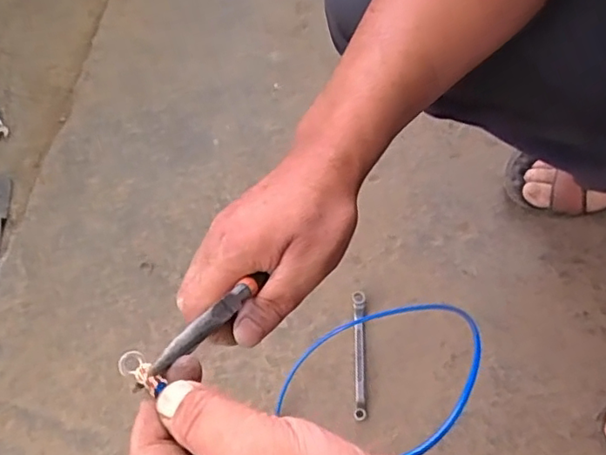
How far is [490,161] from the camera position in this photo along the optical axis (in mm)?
727

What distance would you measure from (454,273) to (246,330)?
40.2cm

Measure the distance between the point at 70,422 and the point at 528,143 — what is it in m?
0.57

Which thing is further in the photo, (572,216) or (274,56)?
(274,56)

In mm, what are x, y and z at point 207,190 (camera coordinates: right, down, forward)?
(-122, -47, 728)

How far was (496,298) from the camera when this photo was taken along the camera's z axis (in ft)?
2.20

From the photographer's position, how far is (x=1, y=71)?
837mm

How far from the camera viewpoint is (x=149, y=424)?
239mm

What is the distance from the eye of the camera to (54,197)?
741 millimetres

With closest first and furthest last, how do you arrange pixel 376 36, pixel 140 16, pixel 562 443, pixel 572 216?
1. pixel 376 36
2. pixel 562 443
3. pixel 572 216
4. pixel 140 16

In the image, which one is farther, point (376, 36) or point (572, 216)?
point (572, 216)

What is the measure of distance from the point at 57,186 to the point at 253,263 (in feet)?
1.66

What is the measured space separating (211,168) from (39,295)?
10.28 inches

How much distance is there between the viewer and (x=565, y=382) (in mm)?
636

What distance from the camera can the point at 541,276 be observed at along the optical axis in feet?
2.23

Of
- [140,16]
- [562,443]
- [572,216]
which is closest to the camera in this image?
[562,443]

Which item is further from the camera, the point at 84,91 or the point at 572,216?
the point at 84,91

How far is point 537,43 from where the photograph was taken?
0.43 meters

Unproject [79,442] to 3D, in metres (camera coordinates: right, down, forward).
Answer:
(-0.247, 0.237, 0.629)

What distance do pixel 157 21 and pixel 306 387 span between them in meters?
0.56

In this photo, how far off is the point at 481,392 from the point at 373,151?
0.39 meters

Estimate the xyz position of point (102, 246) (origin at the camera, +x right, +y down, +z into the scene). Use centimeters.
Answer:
(-25.1, 2.3, 71.3)

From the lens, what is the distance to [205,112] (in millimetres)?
776
